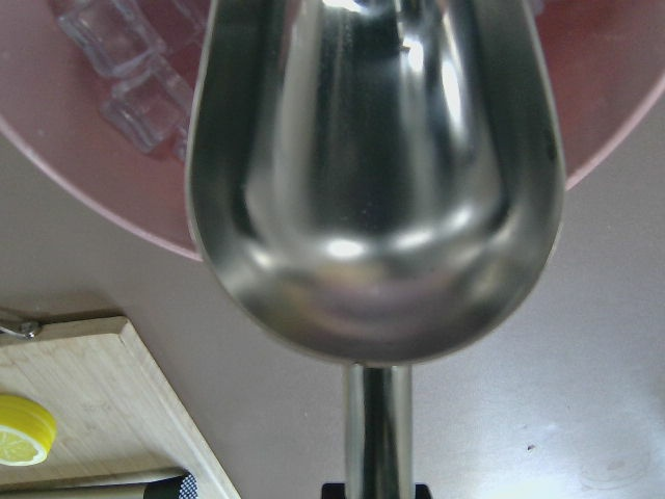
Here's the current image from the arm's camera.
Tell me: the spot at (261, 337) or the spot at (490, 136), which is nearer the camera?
spot at (490, 136)

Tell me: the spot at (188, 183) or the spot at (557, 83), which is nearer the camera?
spot at (188, 183)

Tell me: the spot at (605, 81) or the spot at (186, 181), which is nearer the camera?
spot at (186, 181)

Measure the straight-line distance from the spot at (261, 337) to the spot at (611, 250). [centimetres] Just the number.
22.6

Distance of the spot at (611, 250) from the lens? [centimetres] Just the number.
28.0

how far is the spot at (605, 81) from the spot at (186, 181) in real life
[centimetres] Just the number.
12.6

